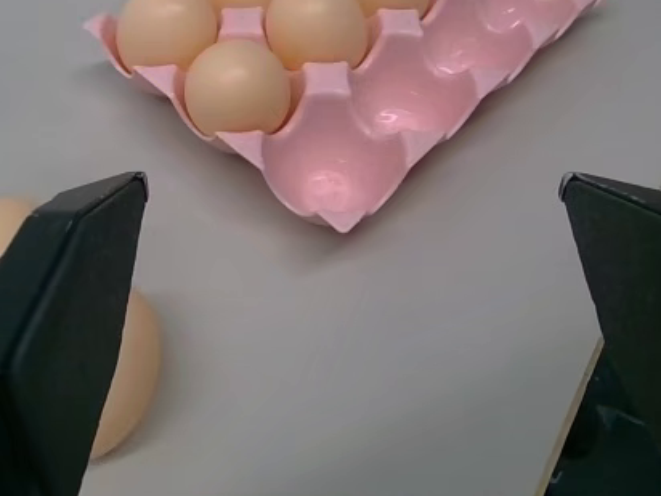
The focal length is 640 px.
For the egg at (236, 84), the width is 1.4 inches.
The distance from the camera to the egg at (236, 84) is 8.4 inches.
